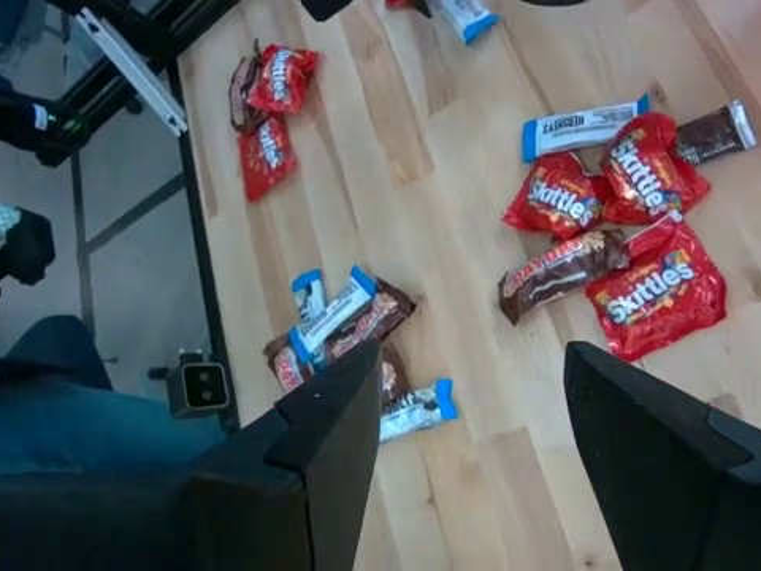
### Facing the lens head-on, would the dark brown candy bar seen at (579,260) be off to your left or right?
left

### For the dark brown candy bar to be kept by the crop, which half of the frame should be trimmed off, right or left?
left

